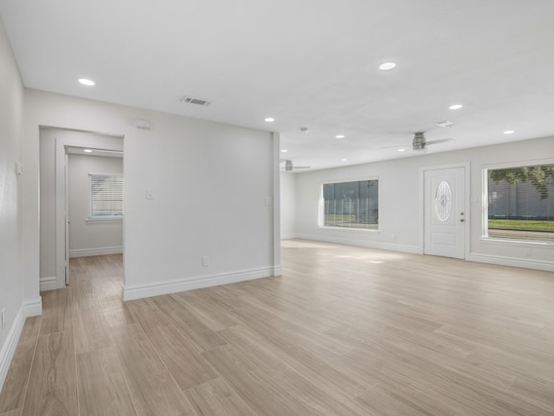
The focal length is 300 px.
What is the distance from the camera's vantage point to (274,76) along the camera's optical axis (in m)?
3.09

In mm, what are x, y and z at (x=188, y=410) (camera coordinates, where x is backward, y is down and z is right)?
(-1853, 1258, -551)

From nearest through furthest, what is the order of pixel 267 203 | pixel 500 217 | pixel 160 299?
pixel 160 299
pixel 267 203
pixel 500 217

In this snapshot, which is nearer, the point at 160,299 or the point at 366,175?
the point at 160,299

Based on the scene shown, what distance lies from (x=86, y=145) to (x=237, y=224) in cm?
270

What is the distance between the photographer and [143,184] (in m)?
4.09

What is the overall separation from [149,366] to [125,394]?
13.5 inches

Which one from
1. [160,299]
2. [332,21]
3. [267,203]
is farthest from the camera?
[267,203]

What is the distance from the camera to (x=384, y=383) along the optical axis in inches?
83.6

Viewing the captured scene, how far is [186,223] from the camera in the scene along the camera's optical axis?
4.45 m

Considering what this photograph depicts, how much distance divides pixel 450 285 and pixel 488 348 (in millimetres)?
2224

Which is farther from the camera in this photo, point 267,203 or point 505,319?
point 267,203

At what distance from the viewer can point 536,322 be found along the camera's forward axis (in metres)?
3.22

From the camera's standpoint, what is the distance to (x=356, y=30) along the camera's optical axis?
229 centimetres

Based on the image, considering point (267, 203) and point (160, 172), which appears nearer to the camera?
point (160, 172)

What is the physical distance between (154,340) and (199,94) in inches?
108

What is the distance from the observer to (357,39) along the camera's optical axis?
2406 millimetres

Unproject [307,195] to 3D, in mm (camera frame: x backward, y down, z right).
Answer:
(-10963, -463, 1105)

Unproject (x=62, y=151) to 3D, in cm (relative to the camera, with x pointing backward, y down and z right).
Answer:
(-454, -86, -327)

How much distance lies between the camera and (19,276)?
3.25m

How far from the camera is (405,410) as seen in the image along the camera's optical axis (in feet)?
6.03

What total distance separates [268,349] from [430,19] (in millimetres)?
2907

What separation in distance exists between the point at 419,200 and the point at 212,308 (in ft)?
20.3
